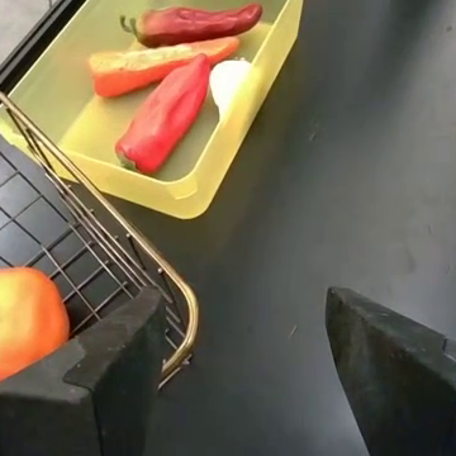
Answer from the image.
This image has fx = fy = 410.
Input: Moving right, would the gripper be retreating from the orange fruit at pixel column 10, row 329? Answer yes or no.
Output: Yes.
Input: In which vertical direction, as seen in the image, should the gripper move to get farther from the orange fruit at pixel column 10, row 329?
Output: Up.
